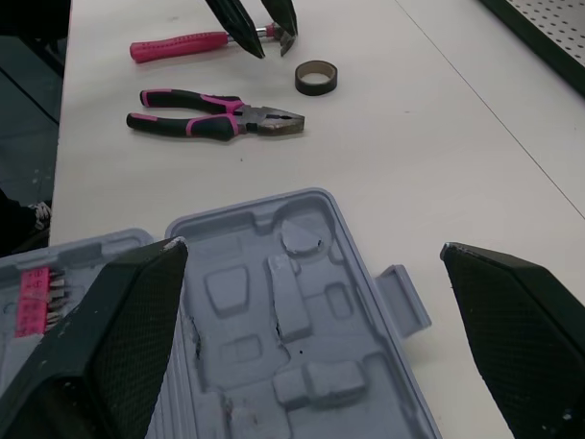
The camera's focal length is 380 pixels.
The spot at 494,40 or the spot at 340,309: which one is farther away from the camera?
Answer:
The spot at 494,40
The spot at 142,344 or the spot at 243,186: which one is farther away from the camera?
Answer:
The spot at 243,186
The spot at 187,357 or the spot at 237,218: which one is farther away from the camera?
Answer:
The spot at 237,218
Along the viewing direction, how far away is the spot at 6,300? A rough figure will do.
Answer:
240mm
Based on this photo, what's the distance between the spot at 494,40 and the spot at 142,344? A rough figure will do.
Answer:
488mm
